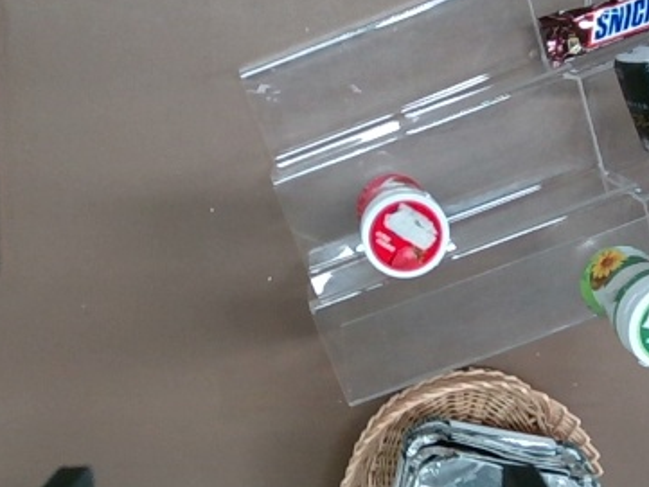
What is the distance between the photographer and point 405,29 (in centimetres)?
54.7

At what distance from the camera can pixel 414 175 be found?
0.577 m

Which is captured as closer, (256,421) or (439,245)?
(439,245)

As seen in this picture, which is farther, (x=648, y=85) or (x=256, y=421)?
(x=256, y=421)

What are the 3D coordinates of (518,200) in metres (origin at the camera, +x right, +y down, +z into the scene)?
(0.160, -0.036, 0.580)

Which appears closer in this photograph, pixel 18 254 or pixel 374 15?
pixel 374 15

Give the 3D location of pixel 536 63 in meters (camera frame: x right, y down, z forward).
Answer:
(0.167, -0.142, 0.554)

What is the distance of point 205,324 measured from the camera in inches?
24.39

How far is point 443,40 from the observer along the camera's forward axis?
0.549 m

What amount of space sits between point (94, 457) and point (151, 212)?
233 millimetres

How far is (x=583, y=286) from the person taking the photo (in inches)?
17.66

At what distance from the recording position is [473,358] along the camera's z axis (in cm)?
49.9

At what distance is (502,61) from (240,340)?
0.319 metres

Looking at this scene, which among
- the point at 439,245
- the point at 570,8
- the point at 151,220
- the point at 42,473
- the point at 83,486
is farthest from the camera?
the point at 42,473

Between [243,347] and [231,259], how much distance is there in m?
0.080

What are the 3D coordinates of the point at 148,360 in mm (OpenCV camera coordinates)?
(-153, 102, 631)

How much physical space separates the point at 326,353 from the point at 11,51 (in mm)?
352

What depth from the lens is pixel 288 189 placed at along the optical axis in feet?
1.914

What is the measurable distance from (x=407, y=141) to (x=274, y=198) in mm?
119

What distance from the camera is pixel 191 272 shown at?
23.95 inches

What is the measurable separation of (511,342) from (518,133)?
176mm

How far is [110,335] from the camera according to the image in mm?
625

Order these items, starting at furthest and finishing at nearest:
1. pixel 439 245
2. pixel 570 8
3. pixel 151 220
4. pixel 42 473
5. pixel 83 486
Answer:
pixel 42 473
pixel 151 220
pixel 570 8
pixel 439 245
pixel 83 486
